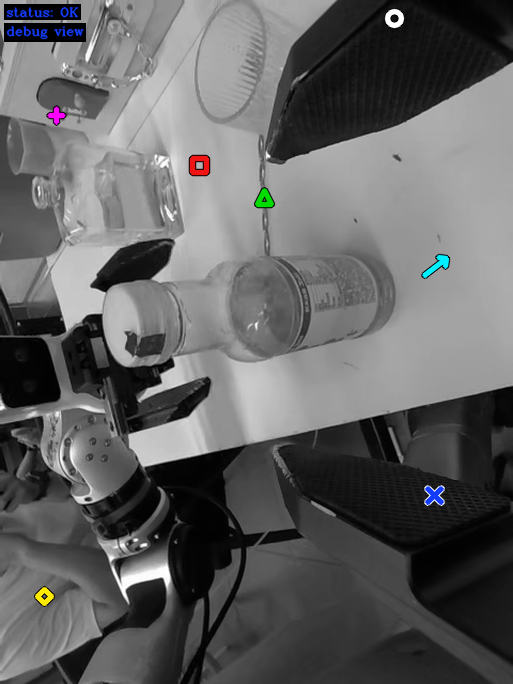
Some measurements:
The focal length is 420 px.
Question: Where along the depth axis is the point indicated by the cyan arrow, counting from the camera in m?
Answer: 0.270

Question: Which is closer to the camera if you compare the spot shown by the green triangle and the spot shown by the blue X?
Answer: spot shown by the blue X

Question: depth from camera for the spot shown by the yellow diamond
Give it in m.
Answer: 0.894

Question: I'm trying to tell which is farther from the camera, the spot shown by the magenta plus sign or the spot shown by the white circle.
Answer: spot shown by the magenta plus sign

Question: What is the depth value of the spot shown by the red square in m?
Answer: 0.437

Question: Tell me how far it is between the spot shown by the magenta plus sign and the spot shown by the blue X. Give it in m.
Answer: 0.573

